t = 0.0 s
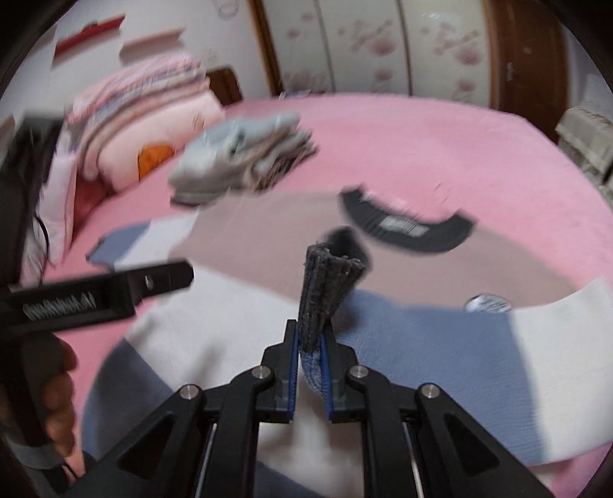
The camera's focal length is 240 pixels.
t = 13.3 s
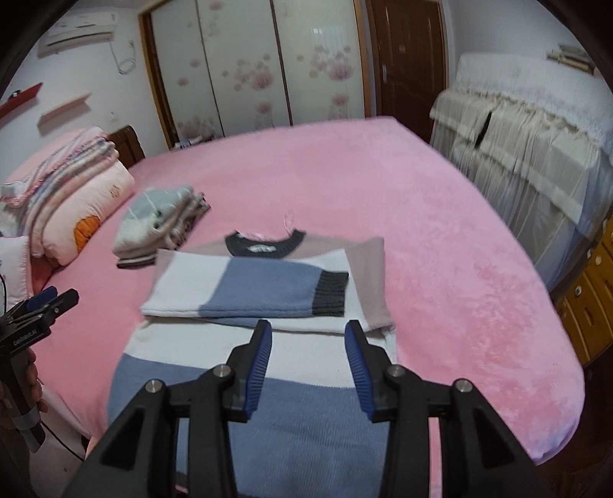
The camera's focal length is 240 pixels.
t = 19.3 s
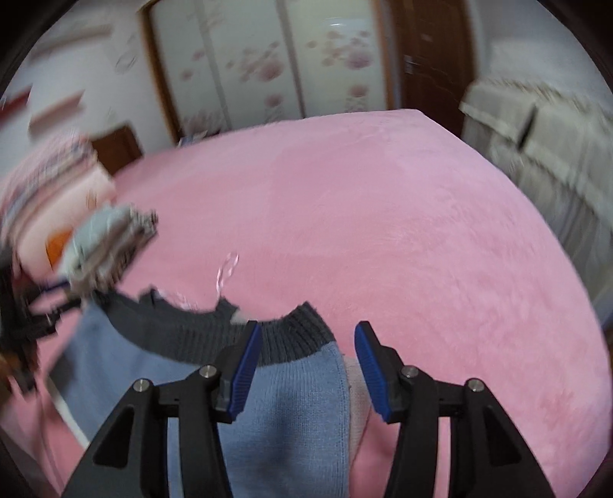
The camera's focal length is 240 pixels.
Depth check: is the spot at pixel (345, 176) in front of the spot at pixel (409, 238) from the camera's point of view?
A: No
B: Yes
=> A
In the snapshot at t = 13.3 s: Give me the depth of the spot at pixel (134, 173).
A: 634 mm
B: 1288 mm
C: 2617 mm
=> B
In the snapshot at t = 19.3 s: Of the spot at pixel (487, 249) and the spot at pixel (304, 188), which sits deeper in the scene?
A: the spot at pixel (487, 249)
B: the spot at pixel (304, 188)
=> B
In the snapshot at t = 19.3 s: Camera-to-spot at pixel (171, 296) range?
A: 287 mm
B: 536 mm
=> A
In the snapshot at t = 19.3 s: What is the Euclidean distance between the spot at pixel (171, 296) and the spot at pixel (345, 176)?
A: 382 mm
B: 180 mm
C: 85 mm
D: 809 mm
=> A
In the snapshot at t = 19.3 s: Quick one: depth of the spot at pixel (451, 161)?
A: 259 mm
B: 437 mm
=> B
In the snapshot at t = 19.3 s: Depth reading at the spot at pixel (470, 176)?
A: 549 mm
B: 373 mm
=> B
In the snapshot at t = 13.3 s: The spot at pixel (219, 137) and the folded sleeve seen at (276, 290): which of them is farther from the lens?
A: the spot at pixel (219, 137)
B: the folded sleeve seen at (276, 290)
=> A
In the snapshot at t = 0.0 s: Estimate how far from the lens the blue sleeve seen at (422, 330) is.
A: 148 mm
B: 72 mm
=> A
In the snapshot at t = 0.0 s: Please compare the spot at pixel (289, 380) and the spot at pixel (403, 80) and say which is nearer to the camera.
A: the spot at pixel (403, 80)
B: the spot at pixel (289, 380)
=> B
